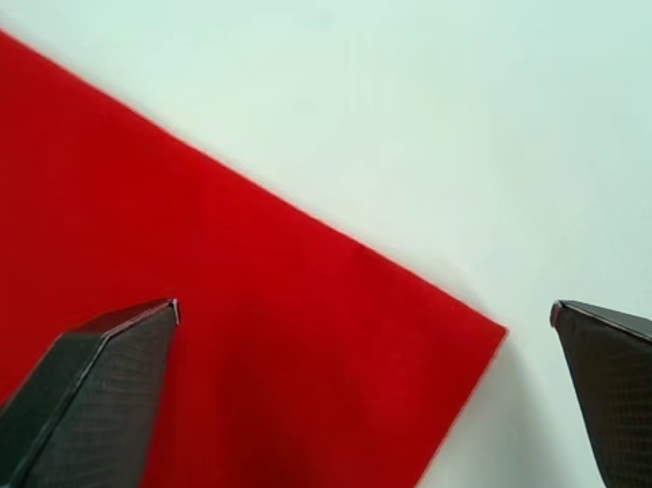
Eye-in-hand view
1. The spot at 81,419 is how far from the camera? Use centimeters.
6.4
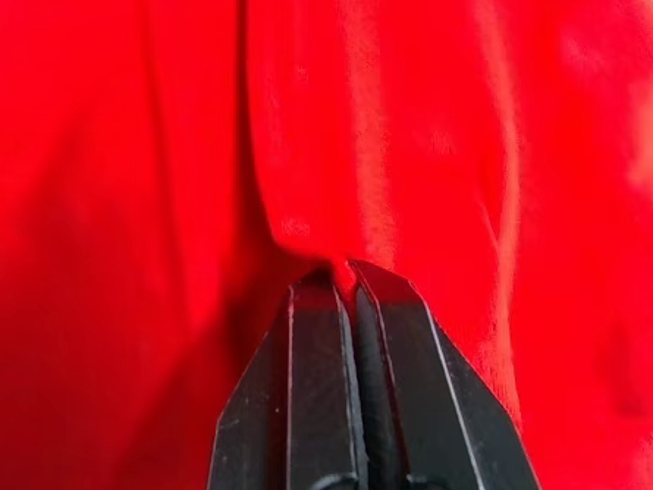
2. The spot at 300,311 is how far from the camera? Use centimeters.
7.6
